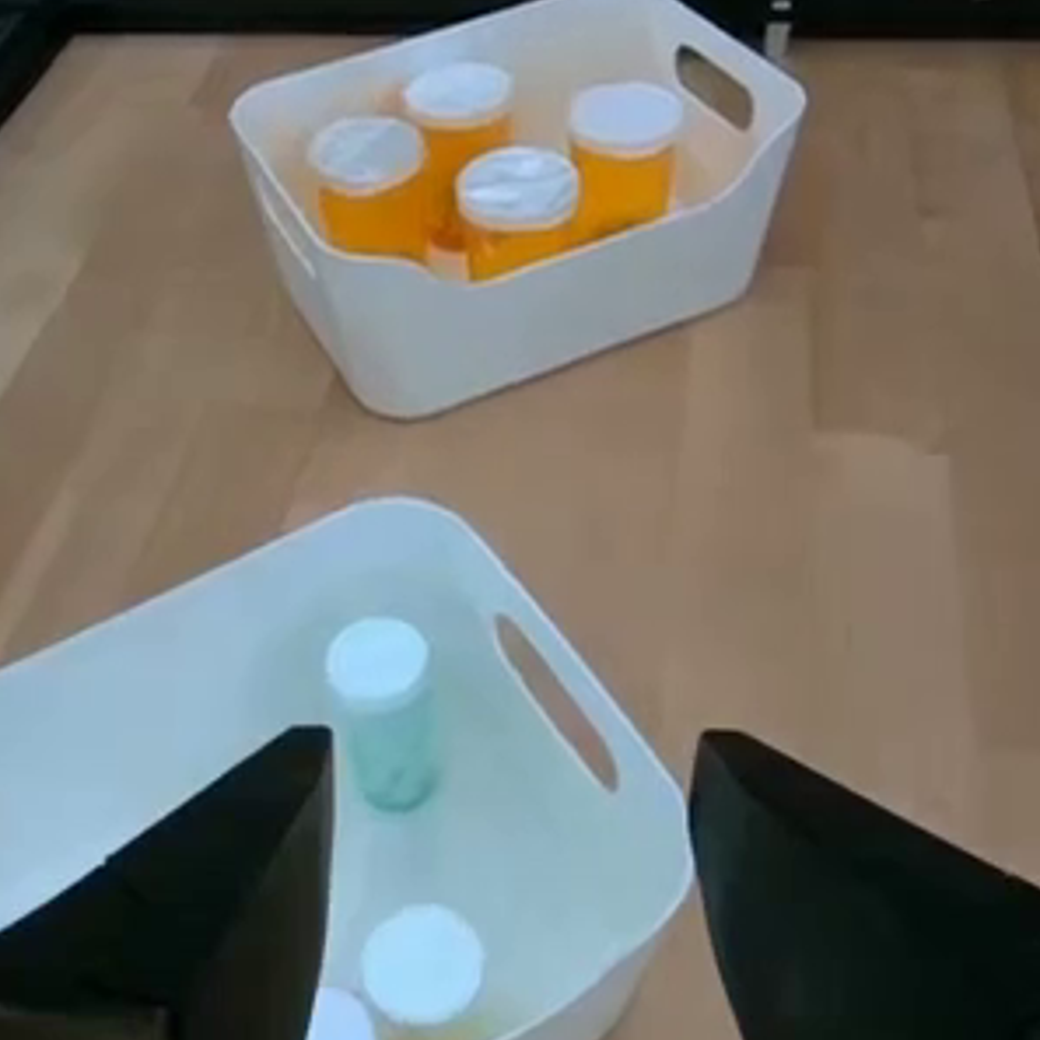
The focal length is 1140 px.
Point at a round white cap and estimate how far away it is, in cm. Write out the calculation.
Pixel: (421, 947)
Endpoints: (362, 964), (481, 964)
Apparent size = 481 − 362 = 119 px
Actual size ≈ 2.6 cm
Depth = focal length × actual size ÷ apparent size = 1140 × 2.6 ÷ 119 = 24.9 cm
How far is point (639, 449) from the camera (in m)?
0.428
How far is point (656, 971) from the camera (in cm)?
30.5
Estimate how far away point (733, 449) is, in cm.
42.4
